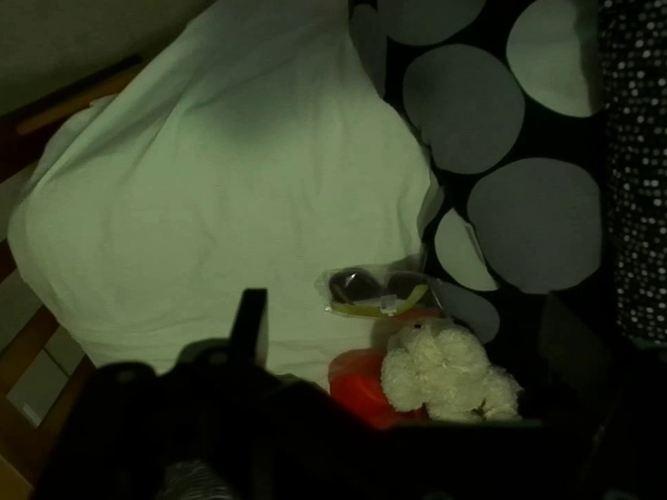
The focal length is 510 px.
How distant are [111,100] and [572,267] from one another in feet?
1.585

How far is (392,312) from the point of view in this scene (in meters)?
0.553

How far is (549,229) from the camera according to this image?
430 mm

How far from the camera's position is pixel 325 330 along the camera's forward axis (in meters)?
0.631

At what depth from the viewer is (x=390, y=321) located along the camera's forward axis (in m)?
0.620

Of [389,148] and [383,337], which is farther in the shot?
[383,337]

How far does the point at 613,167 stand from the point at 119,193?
46.5 centimetres

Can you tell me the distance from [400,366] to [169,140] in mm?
339

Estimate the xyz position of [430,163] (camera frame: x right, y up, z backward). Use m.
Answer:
(0.097, 0.087, -0.519)

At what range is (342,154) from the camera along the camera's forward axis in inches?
20.75

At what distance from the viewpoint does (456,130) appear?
0.425m

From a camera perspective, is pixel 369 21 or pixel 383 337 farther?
pixel 383 337

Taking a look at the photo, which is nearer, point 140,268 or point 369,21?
point 369,21

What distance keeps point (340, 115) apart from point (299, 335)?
0.904 ft

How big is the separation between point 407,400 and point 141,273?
13.24 inches

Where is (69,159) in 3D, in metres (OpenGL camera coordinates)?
(-0.286, 0.098, -0.538)

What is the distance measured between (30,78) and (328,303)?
3.064 ft

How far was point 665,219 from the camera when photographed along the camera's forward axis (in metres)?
0.365

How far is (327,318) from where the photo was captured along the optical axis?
622mm

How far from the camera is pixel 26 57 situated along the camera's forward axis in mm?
1077

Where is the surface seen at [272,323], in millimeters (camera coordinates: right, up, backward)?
(-75, -91, -626)
